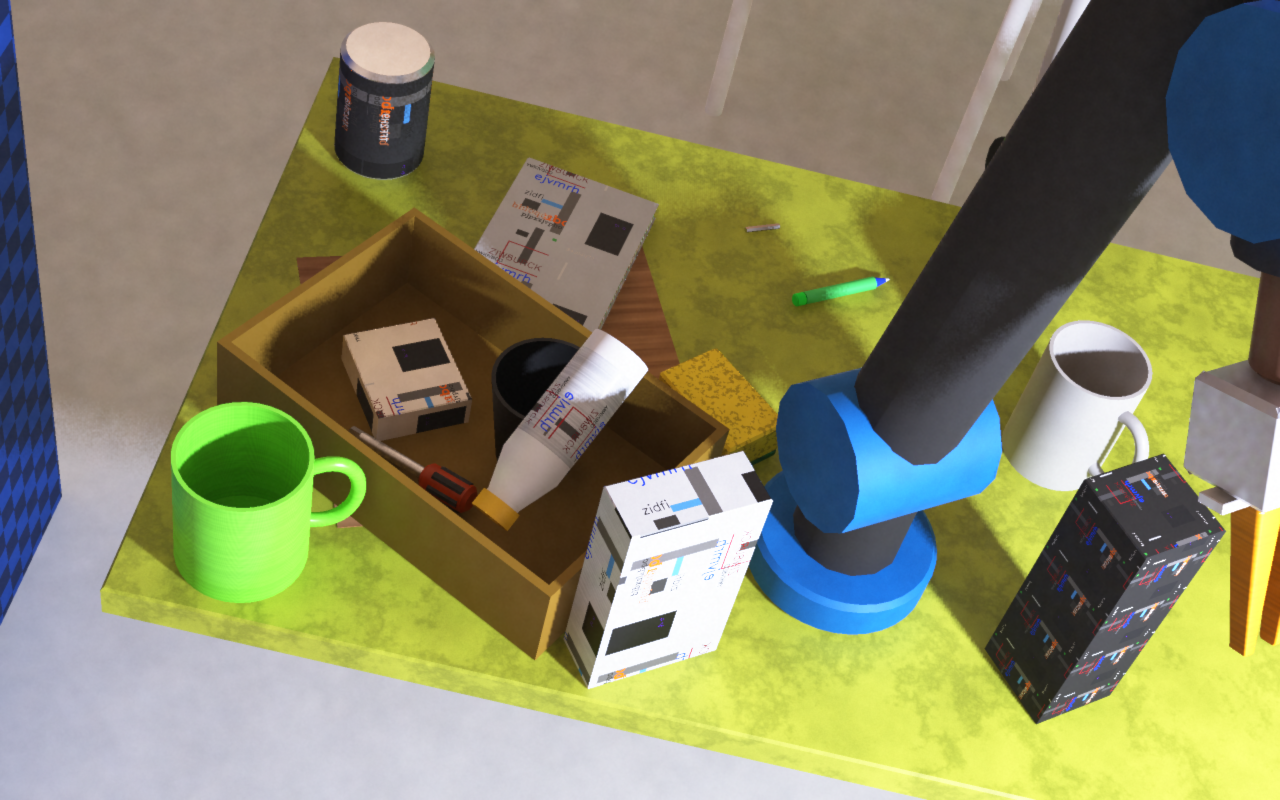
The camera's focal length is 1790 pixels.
Euclidean the spot at (681, 389)–the screwdriver seen at (428, 475) (metres):
0.2
Euclidean the mug seen at (248, 475)–the book seen at (568, 239) (metres):
0.4
Euclidean the spot at (261, 198)–the spot at (591, 95) (metres):
0.6
Euclidean the spot at (1228, 574)–the spot at (84, 497) (metres):
1.3
